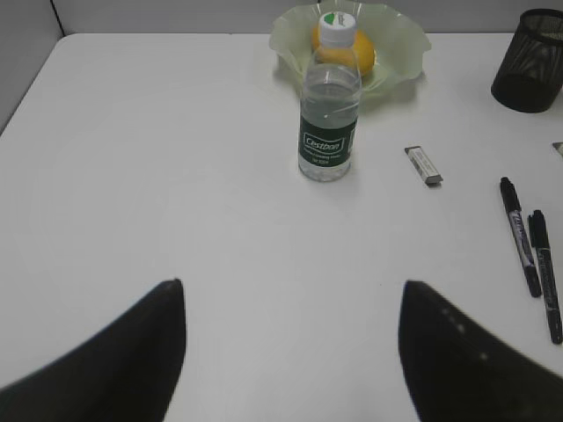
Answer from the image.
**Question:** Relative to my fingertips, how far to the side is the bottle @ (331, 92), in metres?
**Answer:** right by 0.04 m

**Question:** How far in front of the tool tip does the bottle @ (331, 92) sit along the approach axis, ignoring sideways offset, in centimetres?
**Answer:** 31 cm

